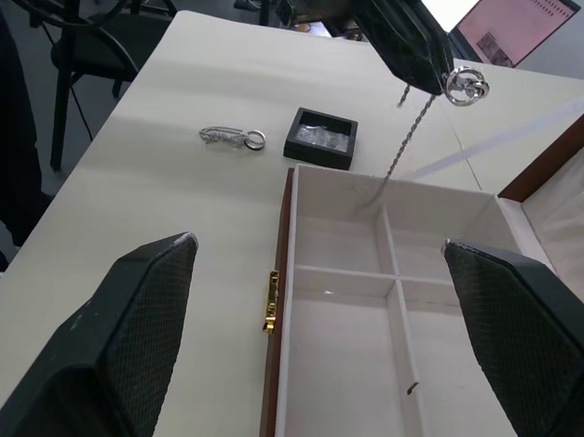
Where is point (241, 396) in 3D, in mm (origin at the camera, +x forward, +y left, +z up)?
(209, 29, -103)

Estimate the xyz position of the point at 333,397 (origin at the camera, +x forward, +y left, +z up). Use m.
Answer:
(0.212, -0.024, -0.104)

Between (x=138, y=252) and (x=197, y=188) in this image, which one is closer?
(x=138, y=252)

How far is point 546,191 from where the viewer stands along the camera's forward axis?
0.889 feet

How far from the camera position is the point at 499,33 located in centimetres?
89.5

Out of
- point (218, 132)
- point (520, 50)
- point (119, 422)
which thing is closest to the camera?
point (119, 422)

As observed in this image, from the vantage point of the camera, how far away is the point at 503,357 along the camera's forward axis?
0.076 m

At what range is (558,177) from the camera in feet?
0.863

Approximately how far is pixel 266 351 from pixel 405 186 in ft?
0.521

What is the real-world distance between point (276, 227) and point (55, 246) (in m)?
0.163

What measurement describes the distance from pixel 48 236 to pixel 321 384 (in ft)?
0.717

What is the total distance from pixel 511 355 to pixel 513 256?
0.021 metres

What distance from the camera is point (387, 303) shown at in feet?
0.841

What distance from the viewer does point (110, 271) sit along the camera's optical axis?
7.1 cm

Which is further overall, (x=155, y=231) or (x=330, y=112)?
(x=330, y=112)

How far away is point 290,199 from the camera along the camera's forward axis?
25.8 cm

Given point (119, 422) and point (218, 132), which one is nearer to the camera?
point (119, 422)

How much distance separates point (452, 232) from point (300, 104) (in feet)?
0.786

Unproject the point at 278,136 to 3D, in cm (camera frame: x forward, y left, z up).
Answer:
(39.4, 1.5, 8.8)

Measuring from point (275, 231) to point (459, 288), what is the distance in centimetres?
21.2

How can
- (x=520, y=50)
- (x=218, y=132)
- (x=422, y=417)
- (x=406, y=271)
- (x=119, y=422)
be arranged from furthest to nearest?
(x=520, y=50)
(x=218, y=132)
(x=406, y=271)
(x=422, y=417)
(x=119, y=422)

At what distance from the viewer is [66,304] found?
0.232 m

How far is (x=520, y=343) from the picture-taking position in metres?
0.070
